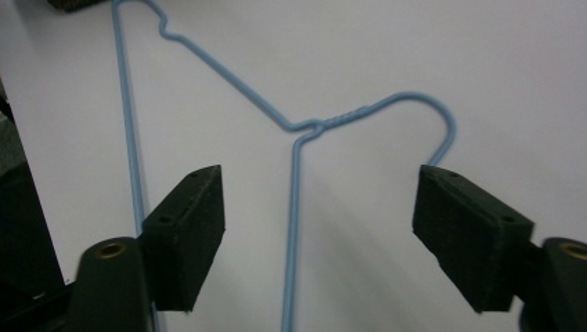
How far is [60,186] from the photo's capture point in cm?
17.6

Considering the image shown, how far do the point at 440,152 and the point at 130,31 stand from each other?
249 mm

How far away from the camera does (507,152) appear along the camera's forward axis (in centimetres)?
17.3

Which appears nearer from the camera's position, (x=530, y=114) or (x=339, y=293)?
(x=339, y=293)

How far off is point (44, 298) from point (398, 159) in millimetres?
193

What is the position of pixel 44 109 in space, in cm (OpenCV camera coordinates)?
(-17.1, -3.8, 20.6)

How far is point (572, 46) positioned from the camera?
0.21 m

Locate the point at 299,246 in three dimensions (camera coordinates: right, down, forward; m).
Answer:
(0.003, 0.041, 0.152)

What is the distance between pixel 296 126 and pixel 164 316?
4.85 inches

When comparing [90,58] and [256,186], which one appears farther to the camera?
[90,58]

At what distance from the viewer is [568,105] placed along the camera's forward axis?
187 mm

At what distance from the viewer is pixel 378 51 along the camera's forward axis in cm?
21.8

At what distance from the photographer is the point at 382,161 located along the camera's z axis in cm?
17.4

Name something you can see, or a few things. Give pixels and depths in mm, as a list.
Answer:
- long bottom bar (126, 112): 200 mm

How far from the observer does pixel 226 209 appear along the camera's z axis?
0.539 feet

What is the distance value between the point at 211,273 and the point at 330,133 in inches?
4.07

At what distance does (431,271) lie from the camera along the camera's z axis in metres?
0.14

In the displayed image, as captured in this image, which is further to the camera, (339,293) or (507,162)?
(507,162)
